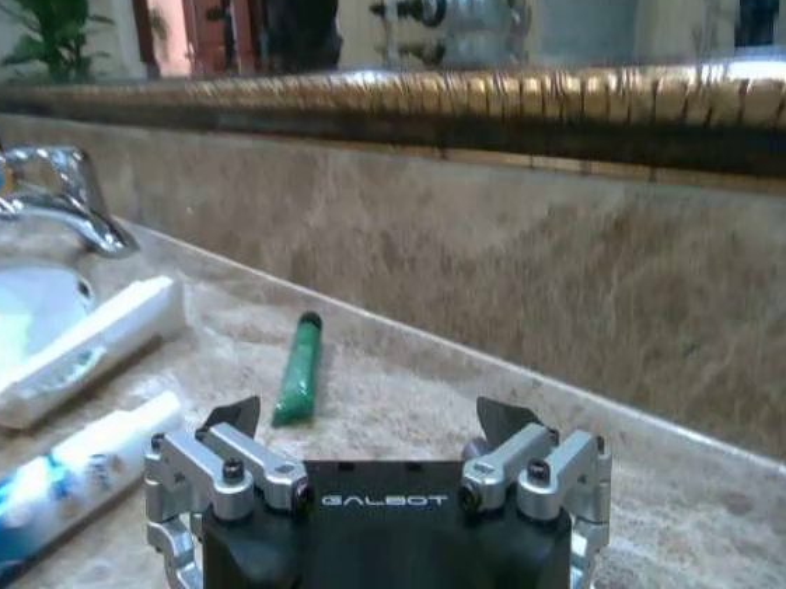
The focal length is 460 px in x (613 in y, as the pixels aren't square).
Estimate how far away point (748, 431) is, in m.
0.291
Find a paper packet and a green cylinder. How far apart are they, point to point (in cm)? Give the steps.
Paper packet: at (83, 352), depth: about 38.2 cm
Green cylinder: at (300, 368), depth: about 36.7 cm
Gap in the image plane: about 18.5 cm
Depth gap = 38.2 - 36.7 = 1.5 cm
Distance = sqrt(gap in the image plane^2 + depth gap^2) = sqrt(18.5^2 + 1.5^2) = 18.6 cm
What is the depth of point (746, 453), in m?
0.293
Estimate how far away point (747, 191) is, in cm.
26.6
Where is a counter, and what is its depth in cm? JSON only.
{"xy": [677, 506], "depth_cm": 26.9}
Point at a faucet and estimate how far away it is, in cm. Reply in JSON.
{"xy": [62, 197], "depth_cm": 66.9}
